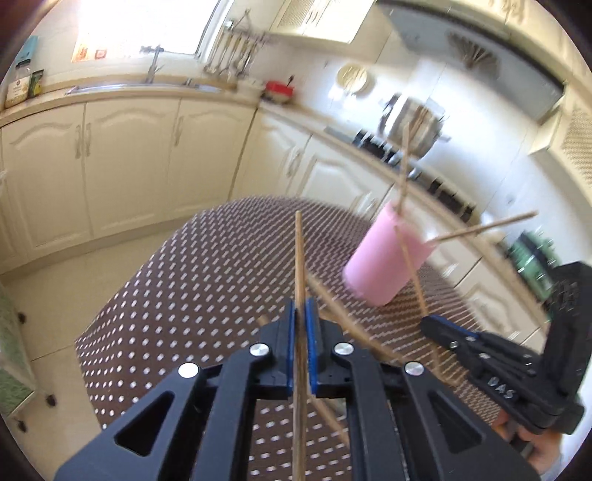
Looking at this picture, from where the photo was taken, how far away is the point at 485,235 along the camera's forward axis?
0.677 metres

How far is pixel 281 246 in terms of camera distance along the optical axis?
11.60 inches

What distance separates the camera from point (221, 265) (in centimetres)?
23.1

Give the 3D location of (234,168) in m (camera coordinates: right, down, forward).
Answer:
(-0.367, -0.455, 1.223)

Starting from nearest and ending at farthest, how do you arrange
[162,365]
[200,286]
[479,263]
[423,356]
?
[162,365] < [200,286] < [423,356] < [479,263]

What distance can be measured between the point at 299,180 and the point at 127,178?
0.798 meters

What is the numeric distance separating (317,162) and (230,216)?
0.703 metres

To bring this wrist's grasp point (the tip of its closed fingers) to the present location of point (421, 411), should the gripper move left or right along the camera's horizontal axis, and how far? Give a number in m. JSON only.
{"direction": "right", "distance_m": 0.034}

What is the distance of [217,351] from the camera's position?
0.522 ft

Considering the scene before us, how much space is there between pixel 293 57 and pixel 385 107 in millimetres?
1167

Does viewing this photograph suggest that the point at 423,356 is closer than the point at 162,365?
No

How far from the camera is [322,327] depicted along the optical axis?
9.5 centimetres

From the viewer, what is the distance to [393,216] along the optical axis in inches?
9.06

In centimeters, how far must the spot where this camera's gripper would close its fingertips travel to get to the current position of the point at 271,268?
13.1

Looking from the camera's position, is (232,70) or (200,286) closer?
(200,286)

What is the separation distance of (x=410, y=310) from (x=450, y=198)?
76.6 centimetres

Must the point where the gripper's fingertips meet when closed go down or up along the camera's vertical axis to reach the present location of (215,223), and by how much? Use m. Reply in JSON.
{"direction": "up", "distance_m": 0.066}

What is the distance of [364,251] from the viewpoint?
269 mm

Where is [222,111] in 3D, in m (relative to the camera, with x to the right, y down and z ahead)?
(-0.365, -0.655, 0.909)

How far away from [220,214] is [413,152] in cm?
91.8

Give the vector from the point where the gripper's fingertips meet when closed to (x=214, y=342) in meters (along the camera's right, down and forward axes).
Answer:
(-0.067, 0.042, 0.033)

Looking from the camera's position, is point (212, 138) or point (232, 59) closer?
point (212, 138)

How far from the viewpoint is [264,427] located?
12.4 cm

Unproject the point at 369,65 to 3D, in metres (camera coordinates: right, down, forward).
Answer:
(0.469, -1.196, 1.080)

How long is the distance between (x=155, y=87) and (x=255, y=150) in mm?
634

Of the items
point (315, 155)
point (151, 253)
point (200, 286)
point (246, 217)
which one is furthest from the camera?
point (151, 253)

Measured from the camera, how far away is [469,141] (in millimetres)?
874
